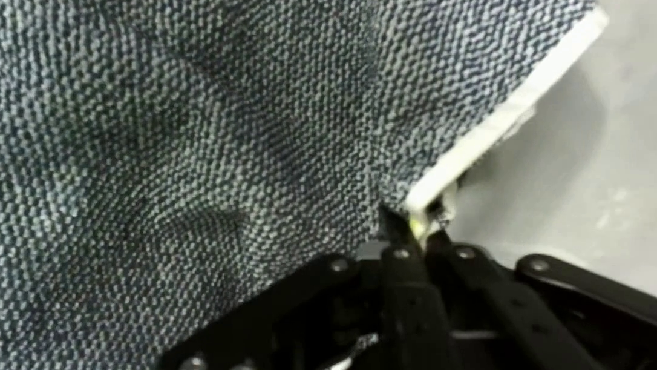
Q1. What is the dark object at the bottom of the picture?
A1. A black robot gripper

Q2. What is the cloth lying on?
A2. A light grey surface

Q3. What depth would a depth sensor at the camera report for the point at (517, 252)? Reply in plain English.
A3. From the viewpoint of this photo, the point at (517, 252) is 226 mm away.

Q4. Who is nearer to the camera, the point at (440, 143) or the point at (195, 298)? Reply in plain English.
A4. Comparing the point at (440, 143) and the point at (195, 298), the smaller distance from the camera belongs to the point at (440, 143).

Q5. Taking depth into account, what's the distance between the towel near (197, 135) and the point at (195, 298)? Reply in plain English.
A5. Taking depth into account, the towel near (197, 135) and the point at (195, 298) are 66 mm apart.

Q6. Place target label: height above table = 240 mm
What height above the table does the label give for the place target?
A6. The label gives a height of 240 mm above the table.

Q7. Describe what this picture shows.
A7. A rumpled, textured blue-grey cloth with a pale edge covers much of a light grey surface. A black gripper with metal screws reaches in from the bottom, close to the cloth's edge.

Q8. Who is nearer to the camera, the towel near (197, 135) or the point at (610, 298)? Reply in plain English.
A8. Comparing the towel near (197, 135) and the point at (610, 298), the smaller distance from the camera belongs to the point at (610, 298).

